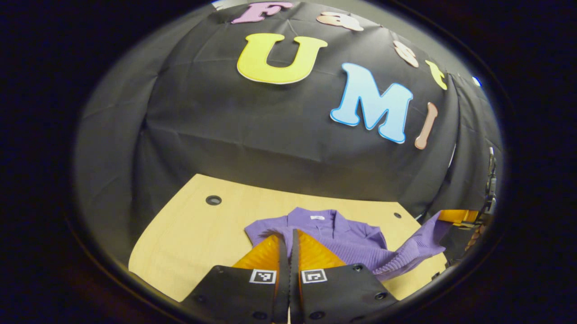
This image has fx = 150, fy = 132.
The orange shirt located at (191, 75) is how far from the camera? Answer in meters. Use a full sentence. I can't see the orange shirt here.
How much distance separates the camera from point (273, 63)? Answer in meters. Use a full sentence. Measured from the camera, point (273, 63) is 0.435 m away.
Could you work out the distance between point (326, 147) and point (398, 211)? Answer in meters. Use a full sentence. The segment joining point (326, 147) and point (398, 211) has a length of 0.629 m.
